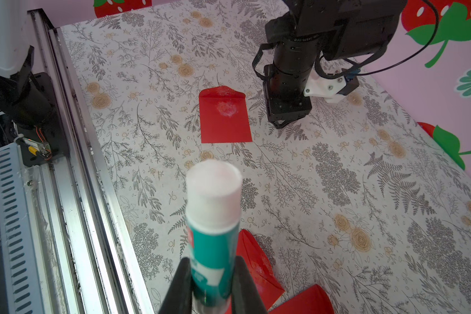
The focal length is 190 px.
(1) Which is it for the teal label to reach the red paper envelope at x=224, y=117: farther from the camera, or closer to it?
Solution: farther
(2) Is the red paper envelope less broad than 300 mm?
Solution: yes
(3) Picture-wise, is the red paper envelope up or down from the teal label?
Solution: up
